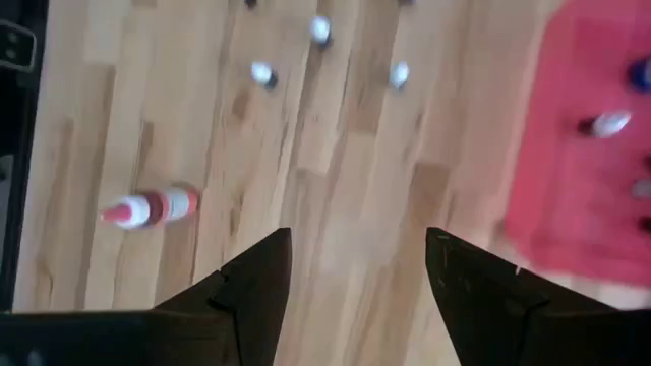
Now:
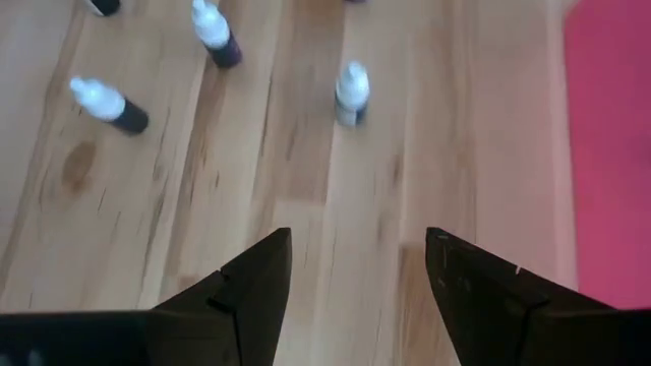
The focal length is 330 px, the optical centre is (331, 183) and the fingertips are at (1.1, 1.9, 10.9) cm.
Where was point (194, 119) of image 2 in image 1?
[304, 81]
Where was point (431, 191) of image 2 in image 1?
[438, 134]
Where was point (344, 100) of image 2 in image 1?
[393, 76]
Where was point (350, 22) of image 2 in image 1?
[402, 20]
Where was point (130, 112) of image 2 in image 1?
[271, 77]
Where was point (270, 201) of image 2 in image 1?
[345, 132]
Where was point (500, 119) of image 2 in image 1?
[488, 91]
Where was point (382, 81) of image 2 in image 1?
[418, 63]
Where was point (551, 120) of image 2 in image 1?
[520, 94]
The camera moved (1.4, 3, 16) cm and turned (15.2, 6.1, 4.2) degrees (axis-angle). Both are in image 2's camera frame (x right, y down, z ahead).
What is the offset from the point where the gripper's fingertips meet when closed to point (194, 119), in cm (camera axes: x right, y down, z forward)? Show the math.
In image 1: (304, 81)
Lens distortion: small
Without the rotation = (304, 81) rotated by (-15.2, -6.1, -4.2) degrees = (266, 174)
Parallax in x = 266 - 194 = 72 px
Pixels from centre = 266 - 331 = -65 px
Depth = (focal length × move right - pixels from centre × move ahead) / parallax = (330 × 1.4 - (-65) × 16) / 72 = (462 - (-1040)) / 72 = 1502 / 72 = 20.9 cm
Right of the camera = (x - centre x) × depth / focal length = (194 - 331) × 20.9 / 330 = -8.7 cm
Down from the camera = (y - centre y) × depth / focal length = (119 - 183) × 20.9 / 330 = -4.1 cm
From the fingertips = (right, down, depth) - fingertips = (-8.7, -4.1, 20.9) - (1.1, 1.9, 10.9) = (-9.8, -6.0, 10.0) cm
If I closed now, would that point be between the fingertips? no
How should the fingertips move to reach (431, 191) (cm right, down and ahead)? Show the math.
In image 1: (438, 134)
Lens distortion: small
Without the rotation = (438, 134) rotated by (-15.2, -6.1, -4.2) degrees = (399, 216)
Parallax in x = 399 - 431 = -32 px
Pixels from centre = 399 - 331 = 68 px
Depth = (focal length × move right - pixels from centre × move ahead) / parallax = (330 × 1.4 - 68 × 16) / (-32) = (462 - 1088) / (-32) = -626 / (-32) = 19.6 cm
Right of the camera = (x - centre x) × depth / focal length = (431 - 331) × 19.6 / 330 = 5.9 cm
Down from the camera = (y - centre y) × depth / focal length = (191 - 183) × 19.6 / 330 = 0.5 cm
From the fingertips = (right, down, depth) - fingertips = (5.9, 0.5, 19.6) - (1.1, 1.9, 10.9) = (4.8, -1.4, 8.7) cm
If I closed now, would that point be between the fingertips? no
